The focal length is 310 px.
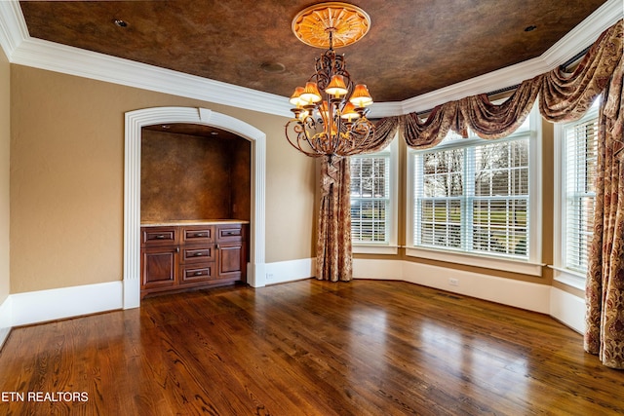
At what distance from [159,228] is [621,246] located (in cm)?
487

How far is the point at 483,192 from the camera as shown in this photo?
4.30 meters

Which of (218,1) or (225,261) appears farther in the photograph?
(225,261)

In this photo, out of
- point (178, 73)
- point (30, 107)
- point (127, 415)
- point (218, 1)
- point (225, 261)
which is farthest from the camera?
point (225, 261)

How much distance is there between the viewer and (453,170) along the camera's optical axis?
15.2ft

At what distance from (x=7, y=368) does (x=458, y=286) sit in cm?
491

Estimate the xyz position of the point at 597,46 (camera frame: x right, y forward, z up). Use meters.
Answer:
(2.40, 2.64, 1.36)

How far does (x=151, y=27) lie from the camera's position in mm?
2934

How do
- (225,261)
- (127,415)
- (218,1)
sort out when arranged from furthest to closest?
(225,261)
(218,1)
(127,415)

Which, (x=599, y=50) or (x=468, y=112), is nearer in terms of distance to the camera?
(x=599, y=50)

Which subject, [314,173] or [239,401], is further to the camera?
[314,173]

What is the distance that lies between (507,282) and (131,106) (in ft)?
16.9

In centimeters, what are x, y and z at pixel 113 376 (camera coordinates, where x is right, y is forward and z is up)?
(-146, 231, -124)

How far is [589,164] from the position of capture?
318 centimetres

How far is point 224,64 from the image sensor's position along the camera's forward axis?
3.72 metres

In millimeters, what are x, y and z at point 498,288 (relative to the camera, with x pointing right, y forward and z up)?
(2423, 4070, -1050)

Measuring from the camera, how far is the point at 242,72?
3947mm

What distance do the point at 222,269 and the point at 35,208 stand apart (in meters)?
2.37

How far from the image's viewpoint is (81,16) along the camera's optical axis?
109 inches

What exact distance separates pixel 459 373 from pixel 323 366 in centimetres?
104

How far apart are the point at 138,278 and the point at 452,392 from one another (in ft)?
11.8

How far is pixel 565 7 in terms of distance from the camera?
2.59m

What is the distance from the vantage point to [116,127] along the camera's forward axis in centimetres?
371
